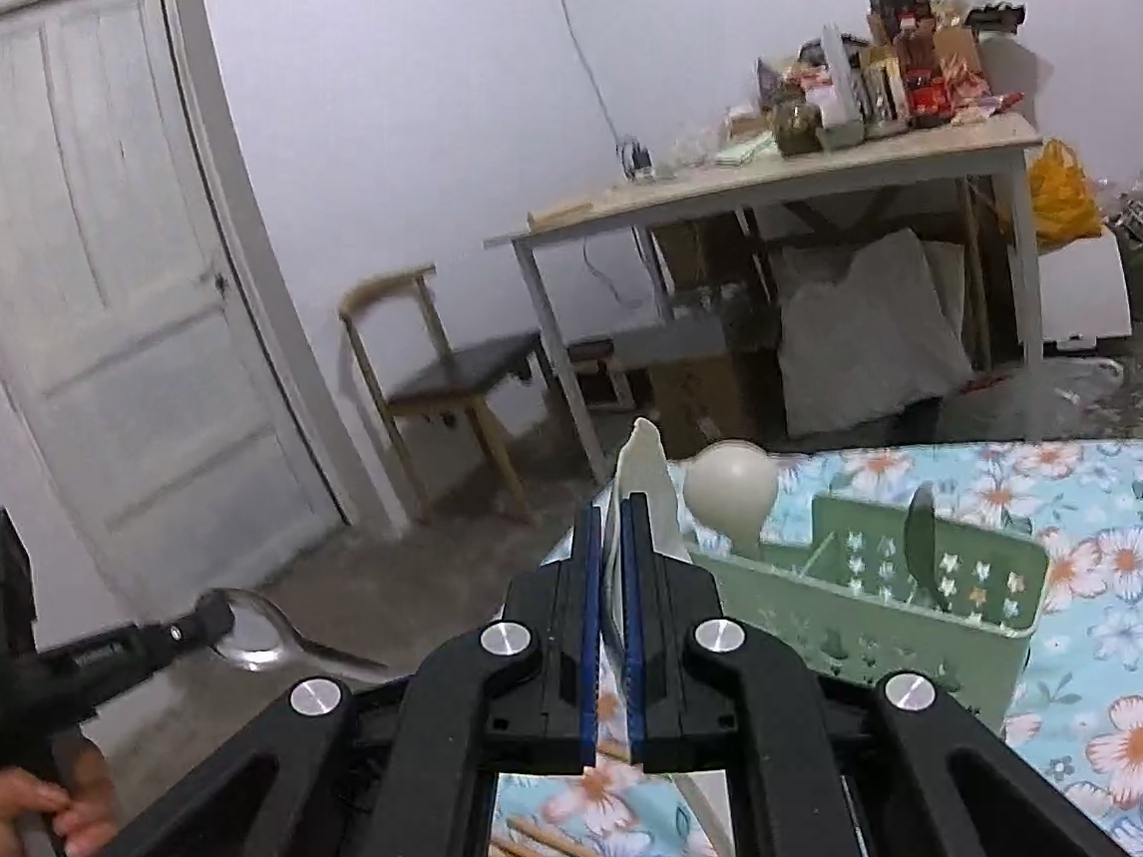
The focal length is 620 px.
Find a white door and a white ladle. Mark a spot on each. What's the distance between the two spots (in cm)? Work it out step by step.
White door: at (105, 269), depth ≈ 127.4 cm
White ladle: at (733, 484), depth ≈ 34.8 cm
Difference across the image ≈ 150.5 cm
Depth difference = 127.4 - 34.8 = 92.6 cm
Straight-line distance = √(difference across the image² + depth difference²) = √(150.5² + 92.6²) = 176.7 cm
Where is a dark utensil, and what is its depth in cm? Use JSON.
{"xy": [923, 529], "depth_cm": 24.2}
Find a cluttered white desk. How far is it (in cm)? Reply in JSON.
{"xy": [773, 180], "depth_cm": 102.3}
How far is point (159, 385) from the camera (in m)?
1.412
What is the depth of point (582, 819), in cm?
28.5
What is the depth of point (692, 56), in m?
2.252
